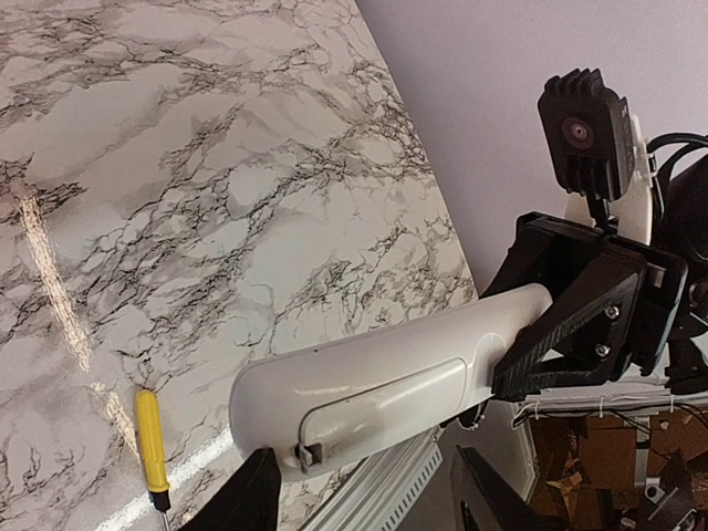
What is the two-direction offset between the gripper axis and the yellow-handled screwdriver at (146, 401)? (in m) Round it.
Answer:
left by 0.17 meters, then down by 0.10 meters
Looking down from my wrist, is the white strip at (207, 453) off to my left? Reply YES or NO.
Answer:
YES
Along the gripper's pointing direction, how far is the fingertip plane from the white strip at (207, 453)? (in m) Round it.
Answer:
roughly 0.13 meters
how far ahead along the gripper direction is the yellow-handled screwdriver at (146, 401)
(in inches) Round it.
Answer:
roughly 5 inches
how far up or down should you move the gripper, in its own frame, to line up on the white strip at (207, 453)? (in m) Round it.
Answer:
down by 0.17 meters
